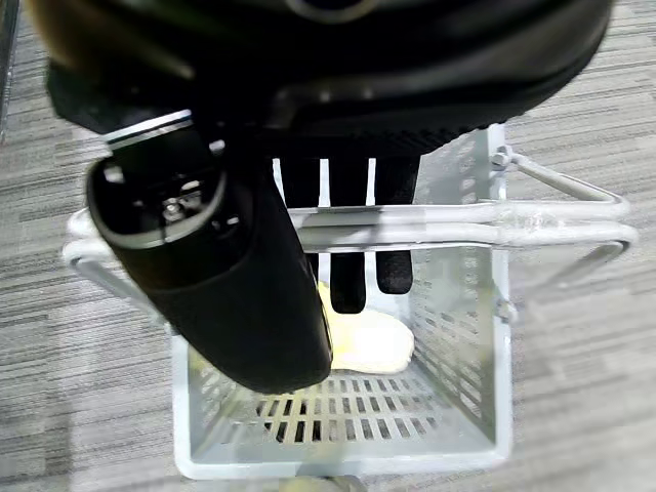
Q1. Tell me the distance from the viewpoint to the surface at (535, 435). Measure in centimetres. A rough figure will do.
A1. It's 56 cm away.

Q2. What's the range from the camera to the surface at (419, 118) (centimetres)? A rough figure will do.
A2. 6 cm, roughly.

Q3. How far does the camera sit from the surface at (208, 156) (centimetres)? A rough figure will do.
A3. Approximately 5 cm.

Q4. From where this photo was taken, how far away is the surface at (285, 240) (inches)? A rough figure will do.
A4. Its depth is about 3 in.

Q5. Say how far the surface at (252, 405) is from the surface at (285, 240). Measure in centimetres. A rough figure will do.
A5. Best guess: 29 cm.

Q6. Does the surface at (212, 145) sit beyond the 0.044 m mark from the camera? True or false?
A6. True

